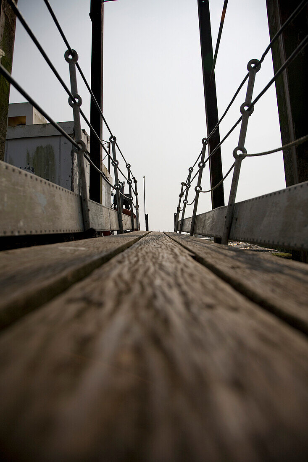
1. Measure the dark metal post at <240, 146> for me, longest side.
About 103 centimetres.
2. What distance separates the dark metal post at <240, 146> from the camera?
About 145 centimetres.
